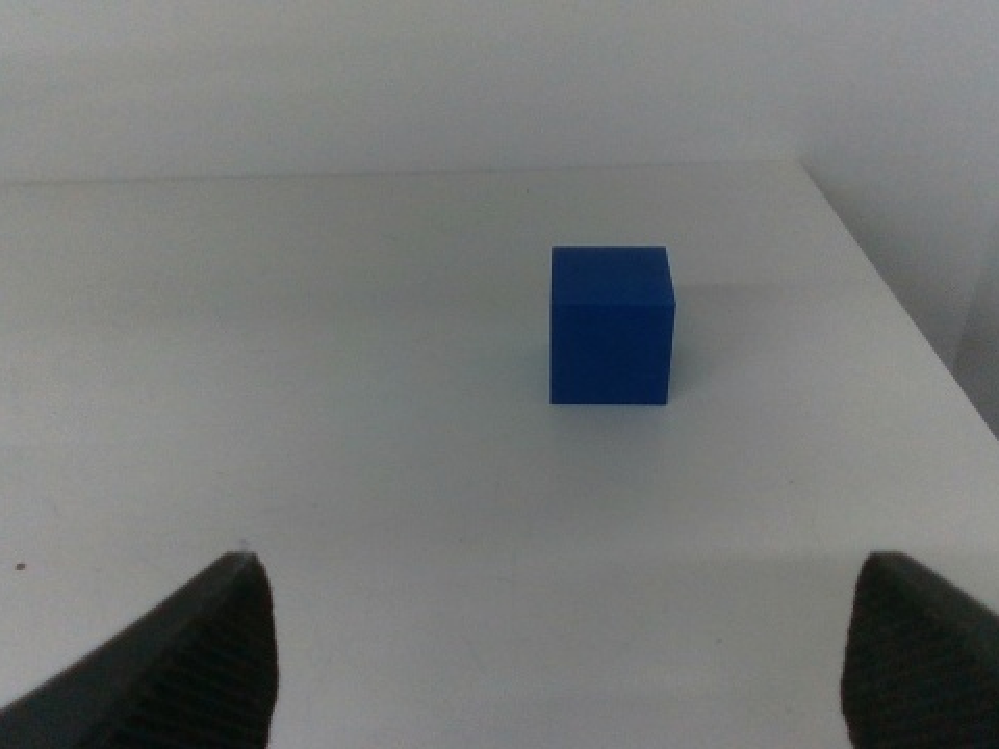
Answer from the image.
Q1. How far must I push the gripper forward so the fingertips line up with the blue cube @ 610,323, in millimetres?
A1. 253 millimetres.

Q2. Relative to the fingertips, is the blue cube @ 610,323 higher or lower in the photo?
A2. Higher.

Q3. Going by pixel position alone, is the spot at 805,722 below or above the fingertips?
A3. Below.

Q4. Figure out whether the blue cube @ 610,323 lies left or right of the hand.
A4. Right.

